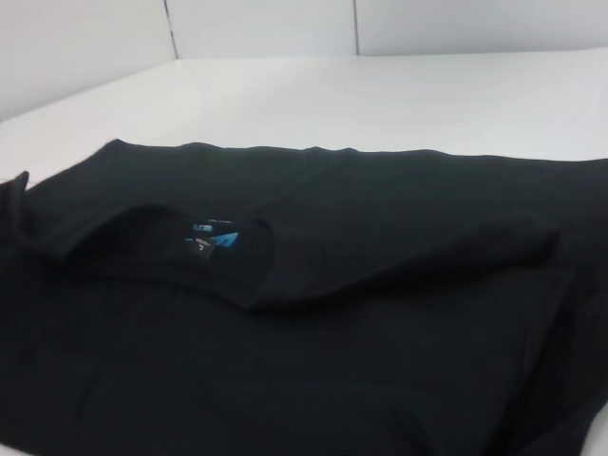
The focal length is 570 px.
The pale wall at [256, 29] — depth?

107.4 cm.

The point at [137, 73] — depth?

110.1 cm.

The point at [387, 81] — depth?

80.8 cm.

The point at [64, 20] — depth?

96.8 cm.

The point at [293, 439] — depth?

24.2 cm.

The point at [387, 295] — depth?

33.1 cm.

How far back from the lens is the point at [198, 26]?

113.0 cm, roughly.

